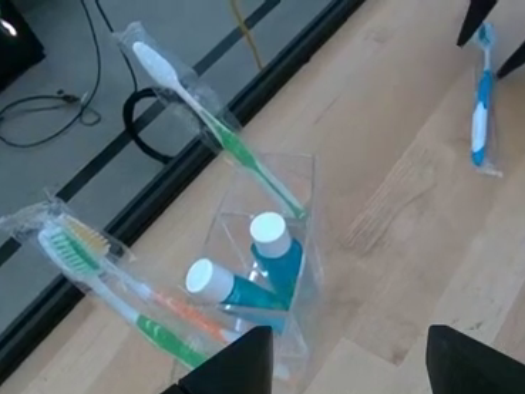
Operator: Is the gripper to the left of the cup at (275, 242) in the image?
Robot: no
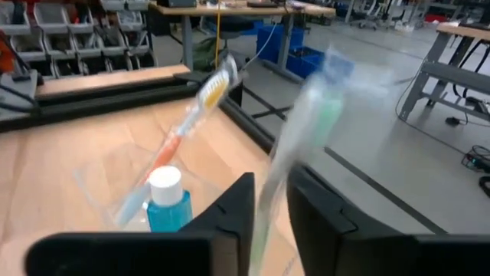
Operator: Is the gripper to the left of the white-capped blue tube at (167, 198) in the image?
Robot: no
